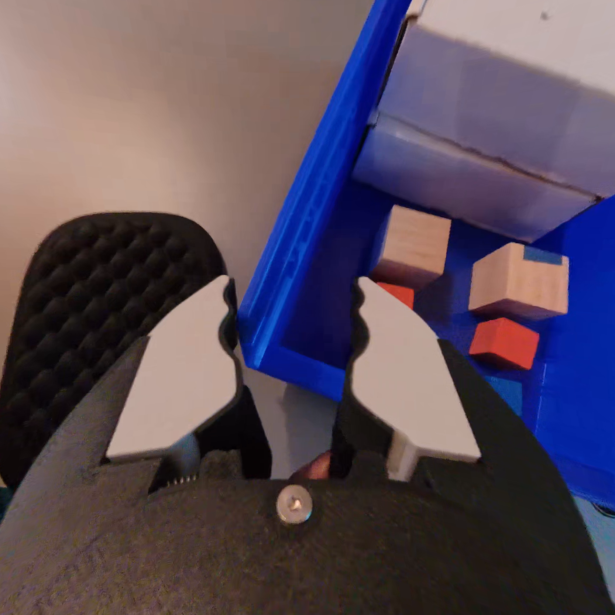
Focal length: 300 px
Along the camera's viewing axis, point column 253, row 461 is 0.19 m out.
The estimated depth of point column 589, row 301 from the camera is 0.21 m.
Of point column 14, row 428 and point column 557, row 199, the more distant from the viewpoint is point column 557, row 199.
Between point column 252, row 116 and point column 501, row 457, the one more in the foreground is point column 501, row 457.
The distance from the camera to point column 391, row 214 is 0.19 m.
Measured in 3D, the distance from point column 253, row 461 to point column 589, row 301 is 0.25 m.
